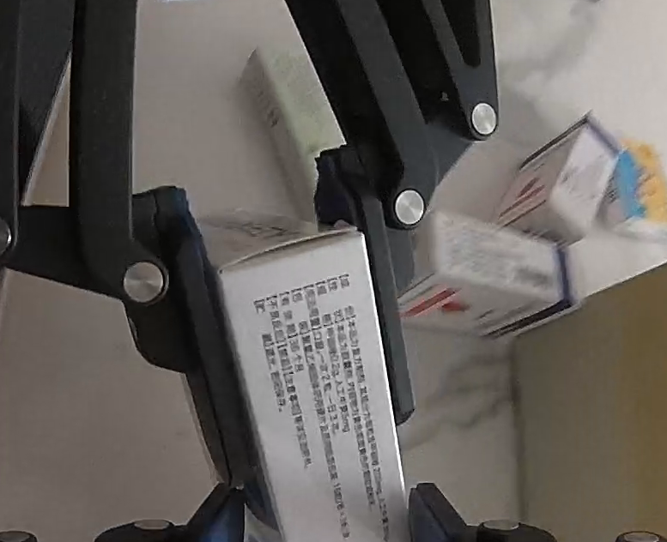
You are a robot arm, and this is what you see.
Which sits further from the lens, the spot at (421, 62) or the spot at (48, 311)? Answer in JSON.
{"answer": "spot at (48, 311)"}

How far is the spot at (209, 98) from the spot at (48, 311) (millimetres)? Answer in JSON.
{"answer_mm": 134}

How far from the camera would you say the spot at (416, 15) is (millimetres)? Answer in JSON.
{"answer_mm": 146}

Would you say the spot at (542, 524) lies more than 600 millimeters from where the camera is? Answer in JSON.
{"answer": false}

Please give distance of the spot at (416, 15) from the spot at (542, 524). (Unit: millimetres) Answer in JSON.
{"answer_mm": 252}

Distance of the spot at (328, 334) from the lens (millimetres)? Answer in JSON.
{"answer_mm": 127}

